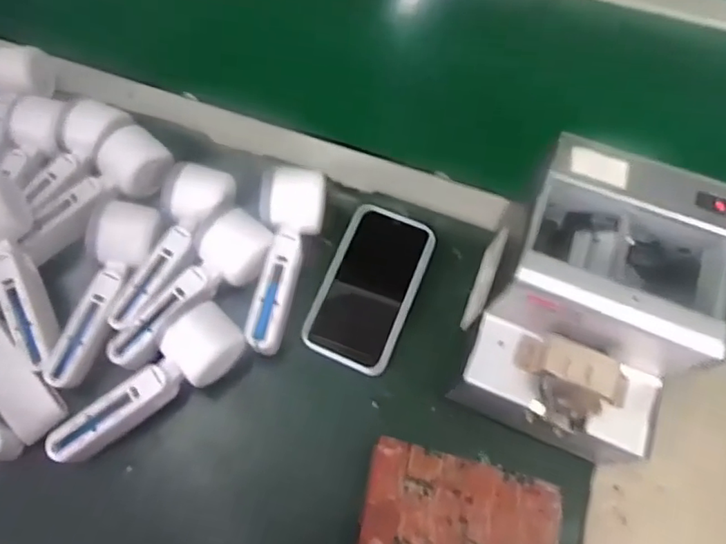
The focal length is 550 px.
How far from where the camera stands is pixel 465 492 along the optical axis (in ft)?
1.363

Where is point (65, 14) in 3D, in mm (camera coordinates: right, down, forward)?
(-491, -427, 832)

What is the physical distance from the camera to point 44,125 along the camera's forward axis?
476 mm

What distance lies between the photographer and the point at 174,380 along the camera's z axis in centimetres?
43.0

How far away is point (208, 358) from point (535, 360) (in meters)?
0.237

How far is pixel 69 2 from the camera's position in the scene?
0.833 metres

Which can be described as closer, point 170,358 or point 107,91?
point 170,358

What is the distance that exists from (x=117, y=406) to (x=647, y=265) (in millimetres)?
415

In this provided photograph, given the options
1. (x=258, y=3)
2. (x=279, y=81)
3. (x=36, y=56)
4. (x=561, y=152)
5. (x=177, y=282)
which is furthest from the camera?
(x=279, y=81)

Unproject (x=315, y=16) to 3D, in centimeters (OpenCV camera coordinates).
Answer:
(-11.0, -57.6, 120.9)

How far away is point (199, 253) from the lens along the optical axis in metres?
0.453

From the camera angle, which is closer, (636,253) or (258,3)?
(636,253)

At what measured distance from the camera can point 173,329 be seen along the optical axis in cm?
42.4

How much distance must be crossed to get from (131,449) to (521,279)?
0.333 meters

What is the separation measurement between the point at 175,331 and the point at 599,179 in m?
0.323

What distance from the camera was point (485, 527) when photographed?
40.8 cm

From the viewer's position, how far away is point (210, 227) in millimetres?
451

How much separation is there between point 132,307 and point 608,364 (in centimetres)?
35.0

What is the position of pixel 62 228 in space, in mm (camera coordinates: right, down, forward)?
(-273, -40, 468)

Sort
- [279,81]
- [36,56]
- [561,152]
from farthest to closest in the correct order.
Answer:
[279,81] → [36,56] → [561,152]

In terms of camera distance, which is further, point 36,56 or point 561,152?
point 36,56

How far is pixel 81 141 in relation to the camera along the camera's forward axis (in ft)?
1.598

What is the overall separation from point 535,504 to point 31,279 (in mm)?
416
